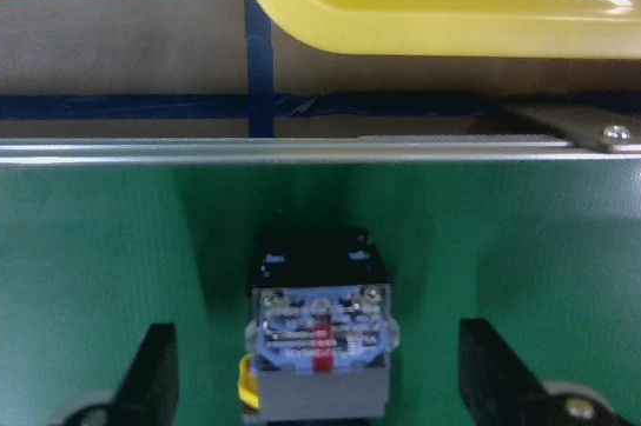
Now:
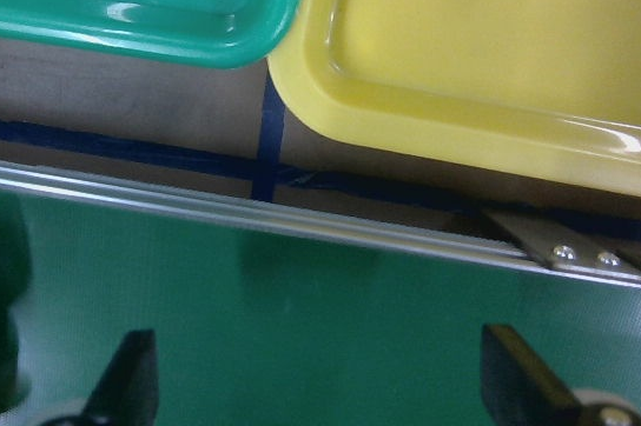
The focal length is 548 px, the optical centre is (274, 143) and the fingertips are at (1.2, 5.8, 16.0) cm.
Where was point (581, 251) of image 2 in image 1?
[633, 128]
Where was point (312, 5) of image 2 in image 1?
out of view
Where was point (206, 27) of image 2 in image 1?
out of view
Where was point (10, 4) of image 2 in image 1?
out of view
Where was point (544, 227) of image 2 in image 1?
[581, 112]
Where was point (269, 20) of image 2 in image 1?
out of view
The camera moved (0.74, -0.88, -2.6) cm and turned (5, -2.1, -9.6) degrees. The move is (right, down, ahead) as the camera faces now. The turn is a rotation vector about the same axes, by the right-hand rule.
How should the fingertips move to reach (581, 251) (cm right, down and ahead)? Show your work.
In image 1: (633, 128)
Lens distortion: small
With the camera's turn undone = (633, 128) rotated by (-5, 2.1, 9.6) degrees = (658, 240)
Parallax in x = 658 - 581 = 77 px
Pixels from centre = 658 - 274 = 384 px
Depth = (focal length * move right - pixels from centre * move ahead) / parallax = (548 * 0.74 - 384 * (-2.6)) / 77 = (405.52 - (-998.4)) / 77 = 1403.92 / 77 = 18.2 cm
Right of the camera = (x - centre x) * depth / focal length = (581 - 274) * 18.2 / 548 = 10.2 cm
Down from the camera = (y - centre y) * depth / focal length = (251 - 143) * 18.2 / 548 = 3.6 cm
Offset = (right, down, depth) - fingertips = (10.2, 3.6, 18.2) - (1.2, 5.8, 16.0) = (9.0, -2.2, 2.2) cm
Is that point where the fingertips would close? no
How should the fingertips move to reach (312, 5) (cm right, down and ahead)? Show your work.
In image 1: out of view, so can't triangulate
Estimated depth: about 20.2 cm
Right of the camera = (x - centre x) * depth / focal length = (312 - 274) * 20.2 / 548 = 1.4 cm
Down from the camera = (y - centre y) * depth / focal length = (5 - 143) * 20.2 / 548 = -5.1 cm
Offset = (right, down, depth) - fingertips = (1.4, -5.1, 20.2) - (1.2, 5.8, 16.0) = (0.2, -10.9, 4.2) cm
Is that point where the fingertips would close? no
